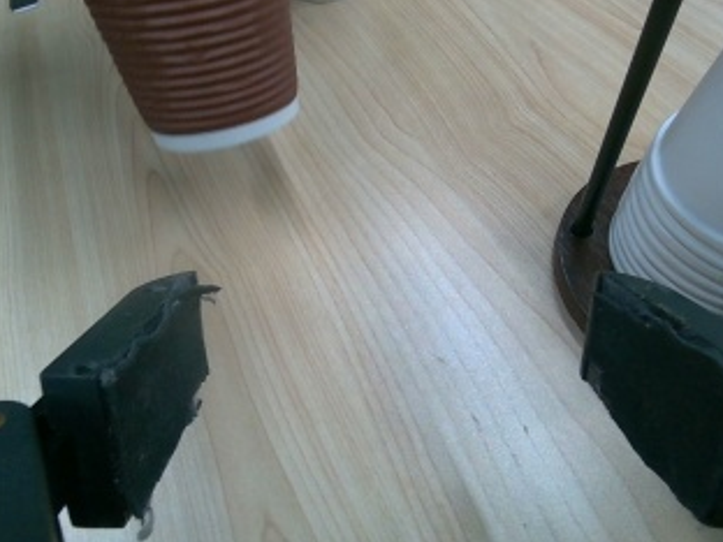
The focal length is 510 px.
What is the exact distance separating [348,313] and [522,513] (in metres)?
0.10

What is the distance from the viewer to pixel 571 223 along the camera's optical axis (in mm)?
208

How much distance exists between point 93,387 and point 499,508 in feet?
0.47

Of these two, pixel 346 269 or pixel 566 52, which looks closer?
pixel 346 269

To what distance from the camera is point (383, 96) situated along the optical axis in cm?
27.9

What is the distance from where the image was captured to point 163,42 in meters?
0.16

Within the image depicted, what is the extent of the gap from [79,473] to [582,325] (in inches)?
6.87

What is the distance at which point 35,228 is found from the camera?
0.25 meters

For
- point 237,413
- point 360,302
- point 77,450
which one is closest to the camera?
point 77,450

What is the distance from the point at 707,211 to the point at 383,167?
0.14m

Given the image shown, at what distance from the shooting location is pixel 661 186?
6.22 inches

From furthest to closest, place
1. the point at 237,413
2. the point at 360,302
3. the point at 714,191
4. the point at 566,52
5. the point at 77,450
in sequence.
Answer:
the point at 566,52 → the point at 360,302 → the point at 237,413 → the point at 714,191 → the point at 77,450

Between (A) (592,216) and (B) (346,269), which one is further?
(B) (346,269)

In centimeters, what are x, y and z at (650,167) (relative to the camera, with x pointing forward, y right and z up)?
(16.3, 9.3, 3.3)

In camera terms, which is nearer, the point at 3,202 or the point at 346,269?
the point at 346,269

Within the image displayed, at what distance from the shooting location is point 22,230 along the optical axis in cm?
25.4

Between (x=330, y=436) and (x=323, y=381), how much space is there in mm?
22

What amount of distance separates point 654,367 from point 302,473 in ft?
0.43

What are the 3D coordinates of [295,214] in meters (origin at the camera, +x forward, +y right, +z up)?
(0.240, -0.031, 0.027)

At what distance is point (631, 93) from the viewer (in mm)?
147

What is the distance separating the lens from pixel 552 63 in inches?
11.00

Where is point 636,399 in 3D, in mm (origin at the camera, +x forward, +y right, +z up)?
(81, 44, -21)

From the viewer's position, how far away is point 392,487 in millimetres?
171
